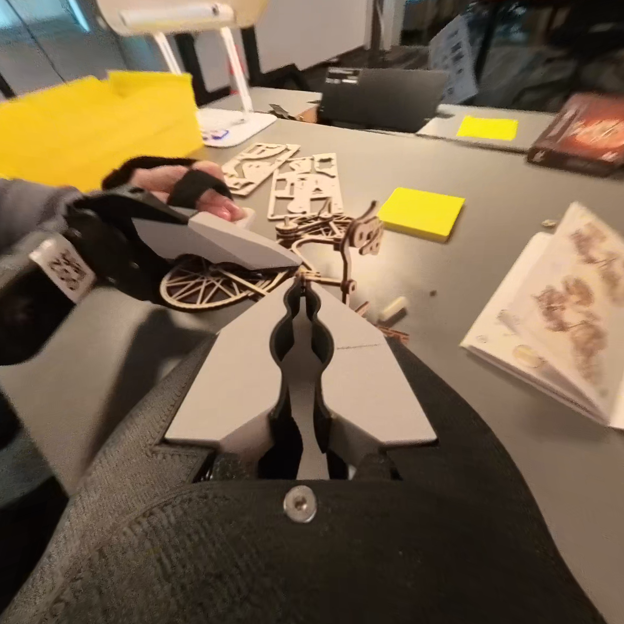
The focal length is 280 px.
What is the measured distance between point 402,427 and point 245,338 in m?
0.054

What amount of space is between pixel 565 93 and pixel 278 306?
11.257 ft

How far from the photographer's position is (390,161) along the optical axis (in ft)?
1.363

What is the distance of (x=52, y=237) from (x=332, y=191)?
0.293 m

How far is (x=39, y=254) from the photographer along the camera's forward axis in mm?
166

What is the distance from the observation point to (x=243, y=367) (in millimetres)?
83

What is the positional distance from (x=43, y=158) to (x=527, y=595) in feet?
1.643

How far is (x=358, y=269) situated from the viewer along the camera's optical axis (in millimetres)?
276

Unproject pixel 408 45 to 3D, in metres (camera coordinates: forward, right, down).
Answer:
(4.318, 1.455, -4.088)

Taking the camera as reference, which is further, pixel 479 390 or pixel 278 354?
pixel 479 390

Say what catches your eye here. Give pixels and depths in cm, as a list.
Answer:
- black laptop (378, 99): 55.4 cm
- open booklet (568, 306): 19.7 cm
- white peg (391, 308): 23.1 cm
- wooden bicycle model (203, 288): 15.7 cm
- yellow bin (76, 131): 33.7 cm
- grey table (440, 263): 27.4 cm

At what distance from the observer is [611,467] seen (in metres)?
0.163

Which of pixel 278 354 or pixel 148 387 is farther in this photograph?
pixel 148 387

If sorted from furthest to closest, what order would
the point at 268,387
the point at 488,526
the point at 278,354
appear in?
the point at 278,354
the point at 268,387
the point at 488,526

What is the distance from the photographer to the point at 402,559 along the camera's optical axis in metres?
0.045

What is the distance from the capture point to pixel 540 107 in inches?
87.86

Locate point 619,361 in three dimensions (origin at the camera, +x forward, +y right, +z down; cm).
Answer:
(19.3, 20.1, 3.2)

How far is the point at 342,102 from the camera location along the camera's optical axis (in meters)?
0.591
